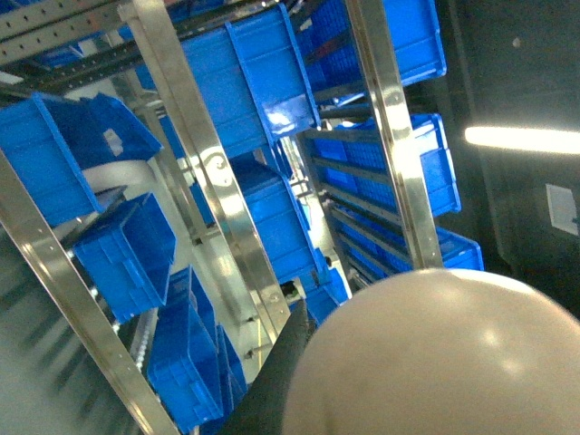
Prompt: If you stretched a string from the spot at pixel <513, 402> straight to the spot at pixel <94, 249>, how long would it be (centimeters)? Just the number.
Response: 130.7

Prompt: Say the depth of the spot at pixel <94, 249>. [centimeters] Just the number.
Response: 116.3

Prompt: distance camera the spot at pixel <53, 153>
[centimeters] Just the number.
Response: 101.1

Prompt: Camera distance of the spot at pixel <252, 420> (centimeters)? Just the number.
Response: 7.2

